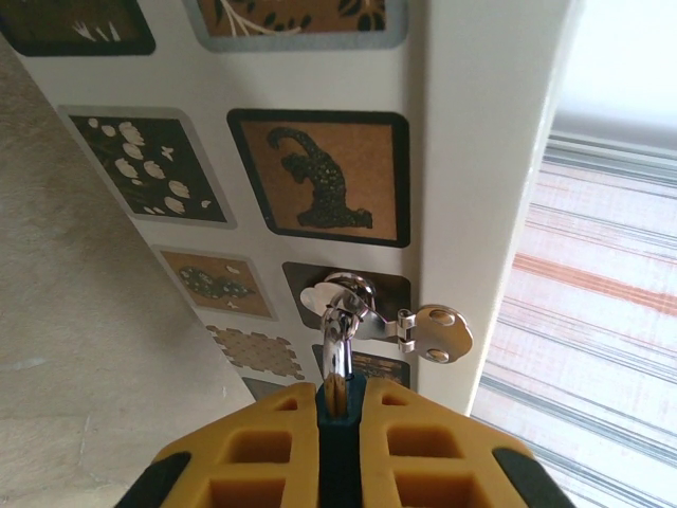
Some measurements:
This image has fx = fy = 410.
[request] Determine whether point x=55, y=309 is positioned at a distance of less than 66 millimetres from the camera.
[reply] nope
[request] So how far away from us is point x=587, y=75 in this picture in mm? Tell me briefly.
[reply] About 699 millimetres from the camera.
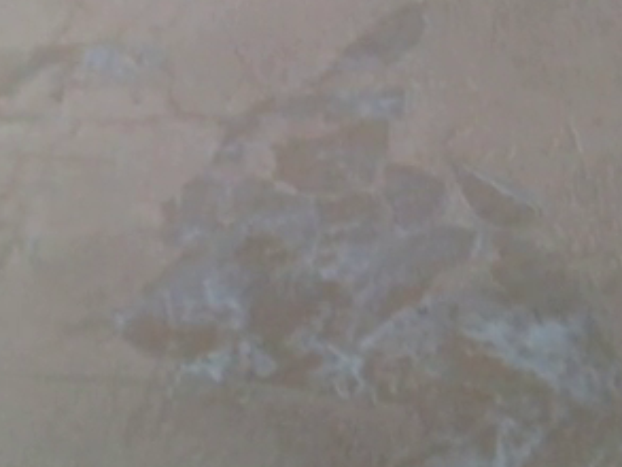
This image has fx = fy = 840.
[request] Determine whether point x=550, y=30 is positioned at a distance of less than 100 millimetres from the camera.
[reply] nope
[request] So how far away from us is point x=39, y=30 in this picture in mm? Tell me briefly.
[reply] About 235 millimetres from the camera.
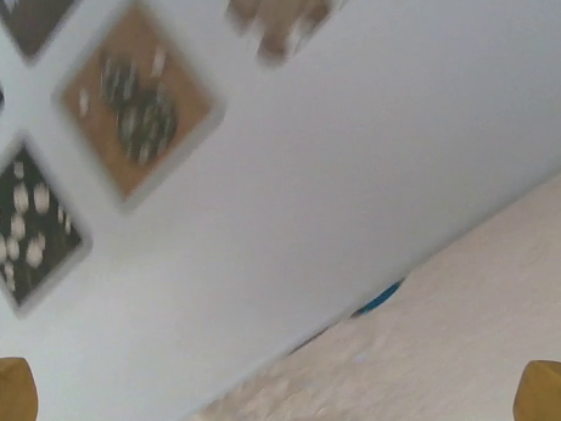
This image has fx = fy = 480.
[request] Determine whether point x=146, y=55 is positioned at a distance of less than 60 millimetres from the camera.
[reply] nope
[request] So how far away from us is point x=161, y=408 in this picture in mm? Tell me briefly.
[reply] About 114 millimetres from the camera.
